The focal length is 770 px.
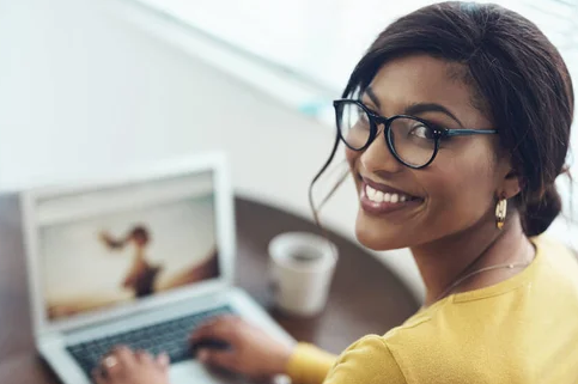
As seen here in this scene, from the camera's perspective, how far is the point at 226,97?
74.5 inches

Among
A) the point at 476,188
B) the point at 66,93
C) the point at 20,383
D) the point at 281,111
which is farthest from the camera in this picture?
the point at 66,93

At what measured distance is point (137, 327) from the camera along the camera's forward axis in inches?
47.4

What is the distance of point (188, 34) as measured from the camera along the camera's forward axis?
6.66 feet

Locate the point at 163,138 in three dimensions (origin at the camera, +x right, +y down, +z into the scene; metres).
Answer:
(-0.35, -0.15, 2.17)

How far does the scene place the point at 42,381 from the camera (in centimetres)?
107

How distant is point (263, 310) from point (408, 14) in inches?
24.3

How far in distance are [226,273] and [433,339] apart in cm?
59

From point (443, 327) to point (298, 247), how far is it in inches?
21.8

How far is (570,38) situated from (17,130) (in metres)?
1.95

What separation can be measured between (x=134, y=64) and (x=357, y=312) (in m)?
1.19

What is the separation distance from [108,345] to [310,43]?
2.89ft

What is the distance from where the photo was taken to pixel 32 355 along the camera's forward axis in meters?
1.12

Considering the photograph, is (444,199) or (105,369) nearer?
(444,199)

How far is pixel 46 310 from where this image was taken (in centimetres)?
114

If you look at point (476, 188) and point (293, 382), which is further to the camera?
point (293, 382)

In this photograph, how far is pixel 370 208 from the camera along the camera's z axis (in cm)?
88

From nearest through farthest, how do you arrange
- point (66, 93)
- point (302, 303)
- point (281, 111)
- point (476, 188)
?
point (476, 188) → point (302, 303) → point (281, 111) → point (66, 93)

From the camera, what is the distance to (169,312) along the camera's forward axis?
4.09 feet

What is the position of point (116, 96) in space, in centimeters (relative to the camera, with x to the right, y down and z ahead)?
(-50, -28, 229)

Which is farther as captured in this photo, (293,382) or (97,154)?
(97,154)

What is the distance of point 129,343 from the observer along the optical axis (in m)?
1.16

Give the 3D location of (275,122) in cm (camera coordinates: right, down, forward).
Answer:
(-3, -16, 175)
